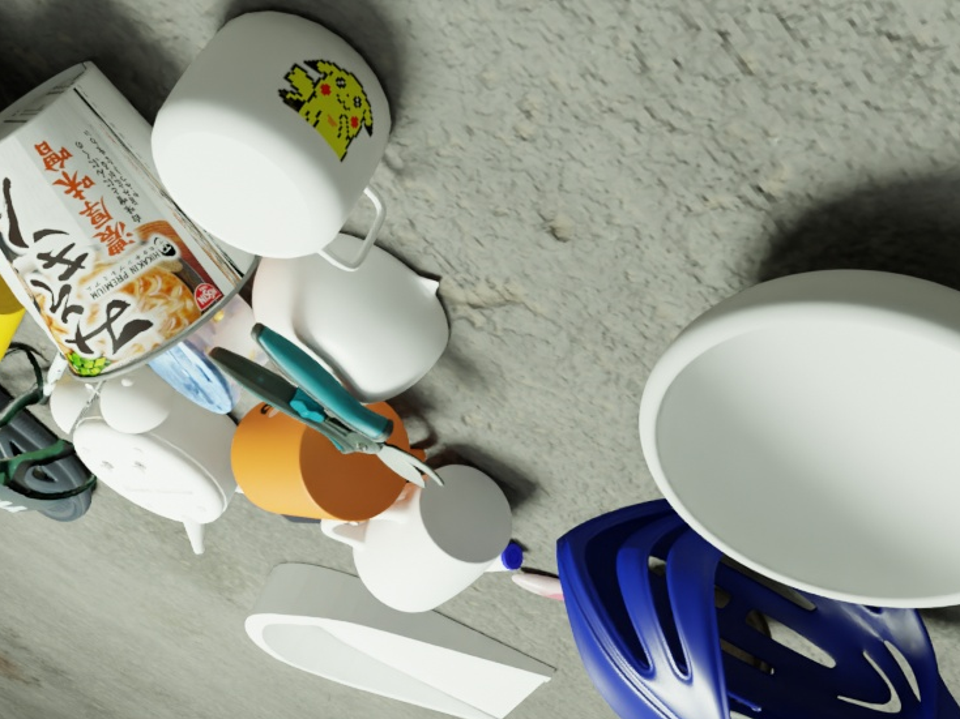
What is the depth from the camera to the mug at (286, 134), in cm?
53.7
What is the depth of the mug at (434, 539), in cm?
78.5
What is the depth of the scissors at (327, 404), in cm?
65.9
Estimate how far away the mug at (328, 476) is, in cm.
75.8
